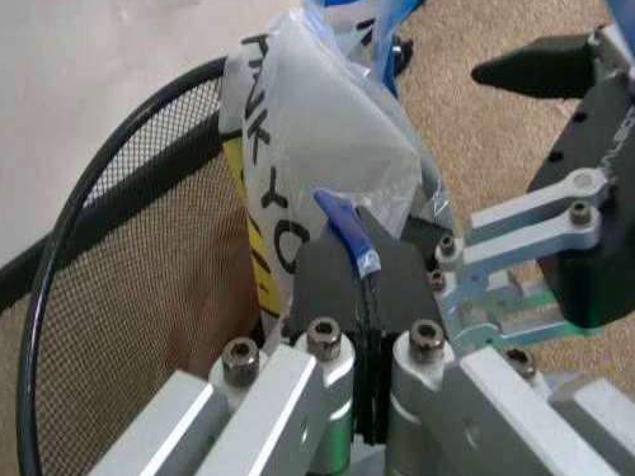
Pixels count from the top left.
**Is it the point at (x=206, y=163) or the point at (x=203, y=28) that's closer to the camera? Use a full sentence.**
Comparing the point at (x=206, y=163) with the point at (x=203, y=28), the nearer to the camera is the point at (x=203, y=28).

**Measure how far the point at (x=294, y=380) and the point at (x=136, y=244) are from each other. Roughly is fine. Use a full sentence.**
The actual distance between the point at (x=294, y=380) and the point at (x=136, y=244) is close to 53 cm.

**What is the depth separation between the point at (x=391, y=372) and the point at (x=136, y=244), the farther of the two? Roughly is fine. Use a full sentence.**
The point at (x=136, y=244) is more remote from the camera than the point at (x=391, y=372) by 45 cm.

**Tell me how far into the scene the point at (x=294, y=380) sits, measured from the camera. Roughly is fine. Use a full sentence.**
The z-distance from the camera to the point at (x=294, y=380) is 8 cm.

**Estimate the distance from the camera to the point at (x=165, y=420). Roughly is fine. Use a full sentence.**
From the look of it, the point at (x=165, y=420) is 7 cm from the camera.

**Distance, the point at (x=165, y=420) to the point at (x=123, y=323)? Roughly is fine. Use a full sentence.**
A string stretched from the point at (x=165, y=420) to the point at (x=123, y=323) would measure 50 cm.

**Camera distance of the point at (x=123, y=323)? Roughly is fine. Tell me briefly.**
The point at (x=123, y=323) sits 51 cm from the camera.

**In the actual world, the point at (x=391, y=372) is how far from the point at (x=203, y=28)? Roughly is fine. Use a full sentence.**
The actual distance between the point at (x=391, y=372) and the point at (x=203, y=28) is close to 43 cm.

